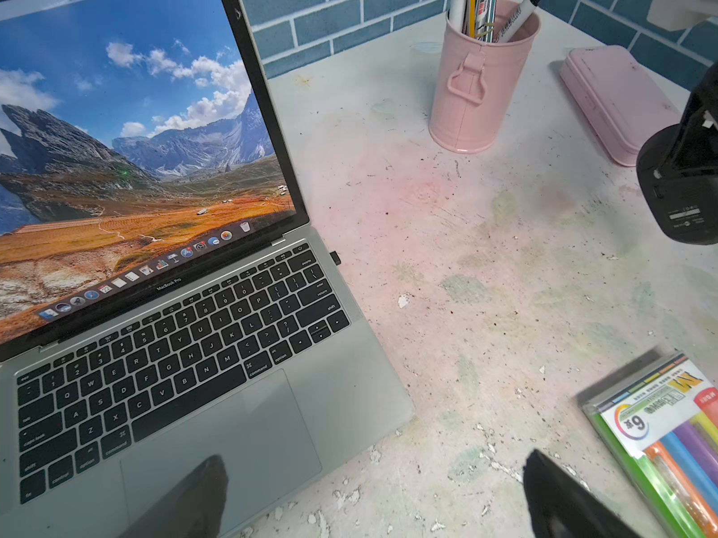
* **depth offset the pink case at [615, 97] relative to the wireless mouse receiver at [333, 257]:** 6.6 cm
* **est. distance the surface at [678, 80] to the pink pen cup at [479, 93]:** 44.3 cm
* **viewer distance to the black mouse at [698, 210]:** 20.8 cm
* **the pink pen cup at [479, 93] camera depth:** 32.3 cm
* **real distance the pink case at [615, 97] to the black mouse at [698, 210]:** 25.4 cm
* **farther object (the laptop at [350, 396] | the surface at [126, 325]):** the surface at [126, 325]
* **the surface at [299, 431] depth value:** 23.7 cm
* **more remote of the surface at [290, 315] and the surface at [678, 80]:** the surface at [678, 80]
